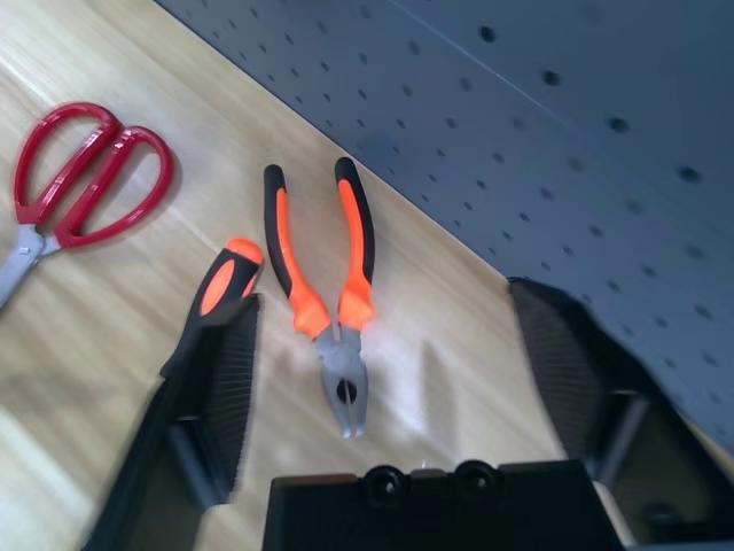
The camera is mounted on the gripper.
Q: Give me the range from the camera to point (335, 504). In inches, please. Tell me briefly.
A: Along the camera's viewing axis, point (335, 504) is 2.5in out.
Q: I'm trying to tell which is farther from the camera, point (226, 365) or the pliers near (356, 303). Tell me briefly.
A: Depth comparison of point (226, 365) and the pliers near (356, 303): the farther is the pliers near (356, 303).
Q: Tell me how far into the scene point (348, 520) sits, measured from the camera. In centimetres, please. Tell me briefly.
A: The camera sees point (348, 520) at a depth of 6.0cm.
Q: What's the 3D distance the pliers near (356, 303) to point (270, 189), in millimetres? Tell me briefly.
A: Measured point to point, the pliers near (356, 303) and point (270, 189) are 78mm apart.
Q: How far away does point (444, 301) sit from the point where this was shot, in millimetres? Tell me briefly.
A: The z-distance from the camera to point (444, 301) is 255mm.
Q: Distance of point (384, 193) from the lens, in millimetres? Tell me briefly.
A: From where the picture was taken, point (384, 193) is about 268mm away.
